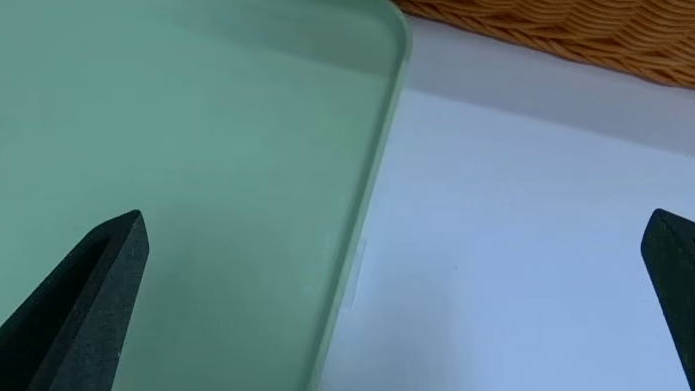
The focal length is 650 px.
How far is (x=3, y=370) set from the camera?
0.262ft

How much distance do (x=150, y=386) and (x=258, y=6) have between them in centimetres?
19.3

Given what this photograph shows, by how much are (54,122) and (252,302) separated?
0.124m

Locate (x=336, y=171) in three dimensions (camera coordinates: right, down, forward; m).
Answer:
(-0.005, -0.010, 0.283)

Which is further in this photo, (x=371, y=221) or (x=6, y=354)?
(x=371, y=221)

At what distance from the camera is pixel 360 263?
0.263 m

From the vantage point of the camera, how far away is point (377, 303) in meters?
0.254

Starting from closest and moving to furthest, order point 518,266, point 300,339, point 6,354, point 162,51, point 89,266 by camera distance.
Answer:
point 6,354 → point 89,266 → point 300,339 → point 518,266 → point 162,51

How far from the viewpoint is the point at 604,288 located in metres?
0.264

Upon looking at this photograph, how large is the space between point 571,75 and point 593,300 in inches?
4.65

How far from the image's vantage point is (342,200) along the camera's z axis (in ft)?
0.906

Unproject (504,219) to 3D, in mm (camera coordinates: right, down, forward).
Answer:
(67, 10, 278)

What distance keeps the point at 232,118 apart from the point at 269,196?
0.143 feet

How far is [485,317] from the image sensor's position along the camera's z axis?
9.99 inches

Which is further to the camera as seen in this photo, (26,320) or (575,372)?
(575,372)

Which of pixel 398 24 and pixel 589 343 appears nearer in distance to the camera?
pixel 589 343

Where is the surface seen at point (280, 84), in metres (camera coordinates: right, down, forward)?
(-0.031, -0.050, 0.306)

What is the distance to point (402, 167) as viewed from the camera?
0.289 meters

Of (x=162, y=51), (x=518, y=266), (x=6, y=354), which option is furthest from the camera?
(x=162, y=51)

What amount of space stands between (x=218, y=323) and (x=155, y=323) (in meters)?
0.024

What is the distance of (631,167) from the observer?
29.6 cm

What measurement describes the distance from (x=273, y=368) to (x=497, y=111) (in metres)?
0.159

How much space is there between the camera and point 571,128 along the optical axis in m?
0.306
